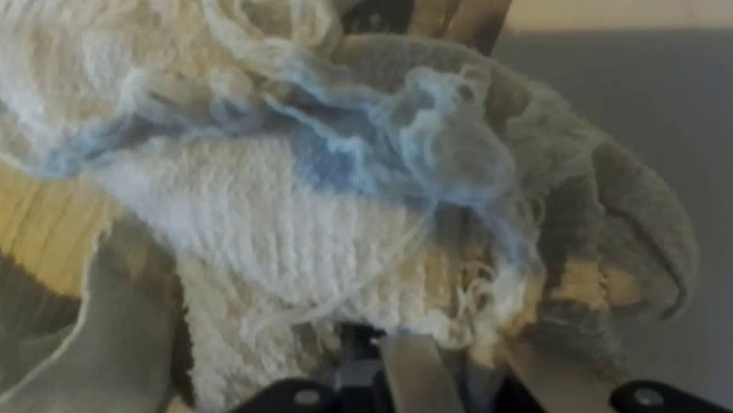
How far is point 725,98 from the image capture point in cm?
17.5

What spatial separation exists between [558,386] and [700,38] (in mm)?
97

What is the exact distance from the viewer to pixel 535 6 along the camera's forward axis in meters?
0.17

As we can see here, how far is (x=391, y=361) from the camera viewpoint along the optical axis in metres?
0.12

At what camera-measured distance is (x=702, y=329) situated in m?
0.20

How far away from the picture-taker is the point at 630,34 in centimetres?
17.1

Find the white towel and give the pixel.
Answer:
[280, 223]

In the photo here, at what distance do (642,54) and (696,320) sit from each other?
7.4cm

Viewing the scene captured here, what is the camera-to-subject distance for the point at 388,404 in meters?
0.11

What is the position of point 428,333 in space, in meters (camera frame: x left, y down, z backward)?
(-0.011, 0.023, -0.128)

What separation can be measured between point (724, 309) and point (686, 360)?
1.8 cm

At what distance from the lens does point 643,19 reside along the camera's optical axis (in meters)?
0.17

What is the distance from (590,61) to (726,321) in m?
0.08

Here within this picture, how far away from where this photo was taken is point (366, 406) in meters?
0.12

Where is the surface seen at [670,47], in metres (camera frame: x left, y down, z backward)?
(-0.070, -0.036, -0.171)
